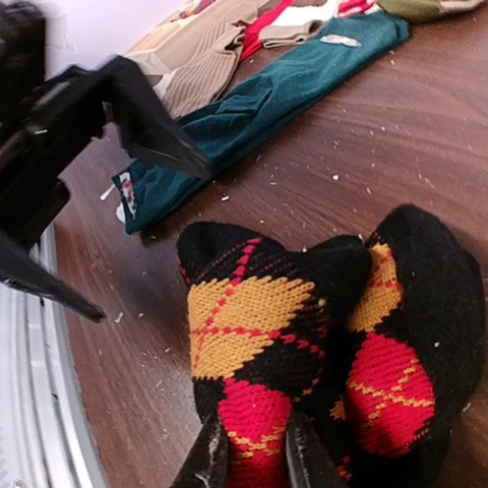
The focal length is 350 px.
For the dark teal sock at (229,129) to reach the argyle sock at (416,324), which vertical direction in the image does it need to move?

down

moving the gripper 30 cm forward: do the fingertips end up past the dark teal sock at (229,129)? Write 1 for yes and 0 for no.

1

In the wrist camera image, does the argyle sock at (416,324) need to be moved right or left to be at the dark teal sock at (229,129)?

left

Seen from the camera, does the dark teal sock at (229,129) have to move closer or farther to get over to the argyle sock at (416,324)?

closer

